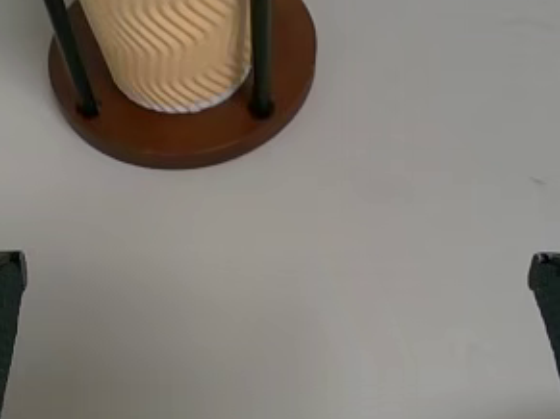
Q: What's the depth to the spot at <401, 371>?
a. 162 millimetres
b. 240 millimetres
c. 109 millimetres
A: b.
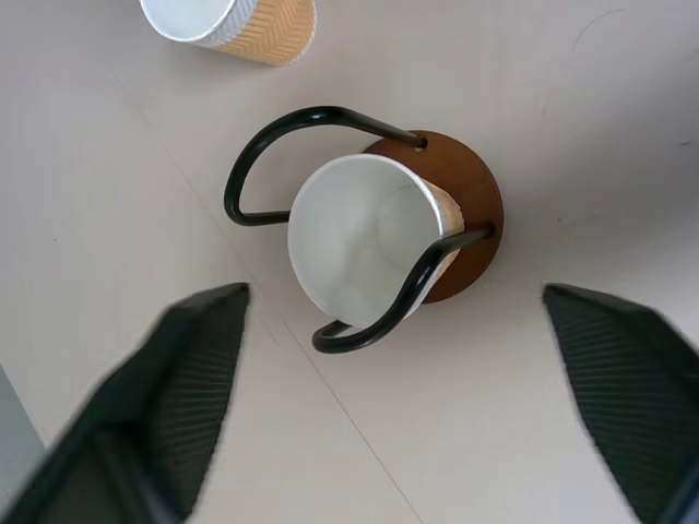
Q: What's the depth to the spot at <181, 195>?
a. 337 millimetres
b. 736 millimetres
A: a.
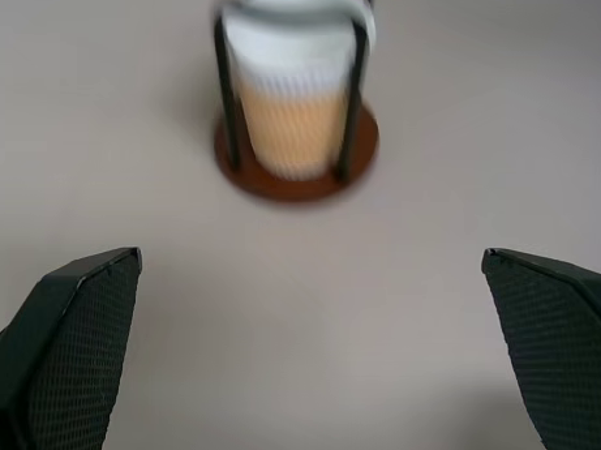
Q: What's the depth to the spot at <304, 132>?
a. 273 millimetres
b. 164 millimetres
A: a.
